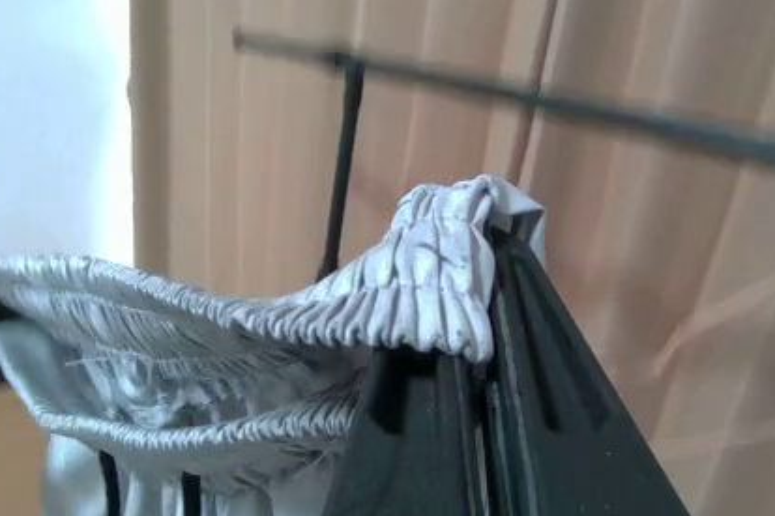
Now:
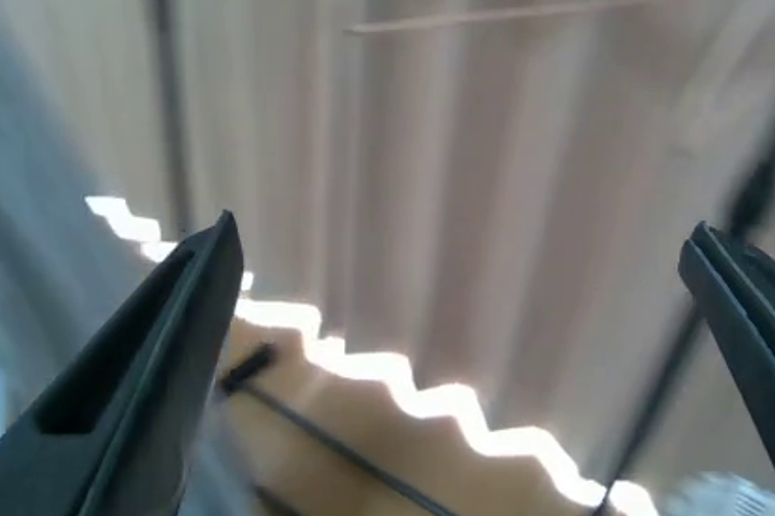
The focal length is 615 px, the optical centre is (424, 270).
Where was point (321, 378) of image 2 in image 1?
out of view
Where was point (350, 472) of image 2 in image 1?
out of view
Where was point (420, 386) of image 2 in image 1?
out of view
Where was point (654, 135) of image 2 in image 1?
out of view
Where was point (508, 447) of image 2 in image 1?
out of view
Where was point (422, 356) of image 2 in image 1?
out of view
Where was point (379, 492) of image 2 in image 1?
out of view
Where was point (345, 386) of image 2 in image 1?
out of view
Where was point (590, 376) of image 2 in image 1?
out of view
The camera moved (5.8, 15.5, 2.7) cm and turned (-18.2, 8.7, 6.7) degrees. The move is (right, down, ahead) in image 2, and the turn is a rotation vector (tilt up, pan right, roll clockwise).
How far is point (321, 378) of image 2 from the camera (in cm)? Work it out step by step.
Same point in image 1: out of view, so can't triangulate
Depth by eye ≈ 119.9 cm
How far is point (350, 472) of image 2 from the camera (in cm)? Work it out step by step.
Same point in image 1: out of view, so can't triangulate
Depth by eye ≈ 105.9 cm
